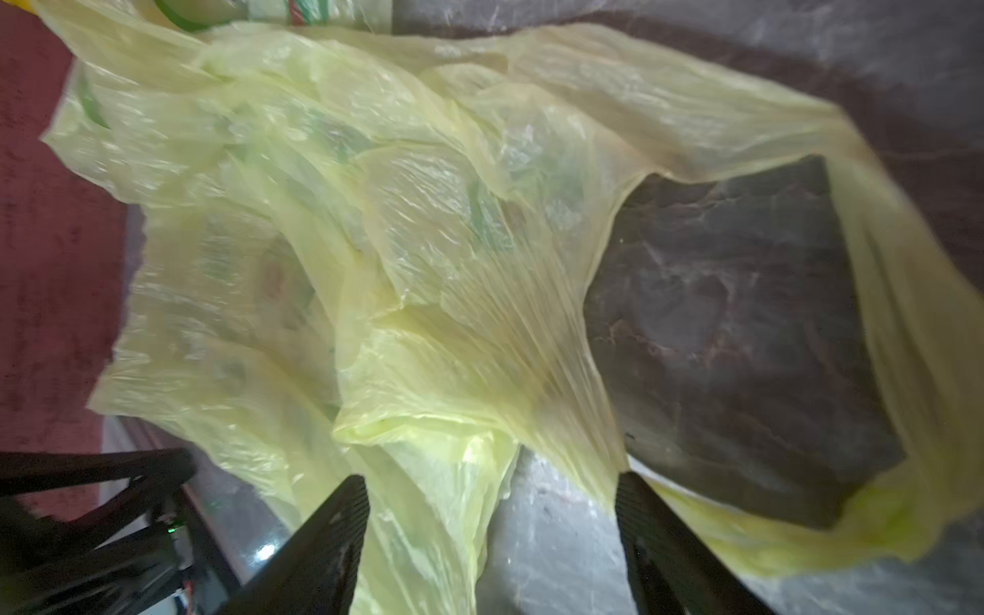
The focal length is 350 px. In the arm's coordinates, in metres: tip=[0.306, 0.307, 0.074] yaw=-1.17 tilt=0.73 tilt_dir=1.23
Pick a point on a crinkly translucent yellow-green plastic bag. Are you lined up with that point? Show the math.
Crinkly translucent yellow-green plastic bag: pixel (428, 171)
Going straight down, the gripper lands at: (541, 452)
Gap right in the picture ≈ -0.042 m
Gap up in the picture ≈ 0.098 m
Picture right, in the arm's axes = (cos(yaw), sin(yaw)) = (cos(-1.17), sin(-1.17)) = (0.390, -0.921)
Picture up, in the arm's axes = (-sin(yaw), cos(yaw)) = (0.921, 0.390)
Move = gap right * picture right + gap up * picture up = -0.042 * (0.390, -0.921) + 0.098 * (0.921, 0.390) = (0.074, 0.077) m
Goal = tip + move = (0.306, 0.307) + (0.074, 0.077) = (0.380, 0.384) m
Length of the move = sqrt(0.074^2 + 0.077^2) = 0.107 m
Lined up (within 0.02 m)? 0.107 >= 0.02, so no
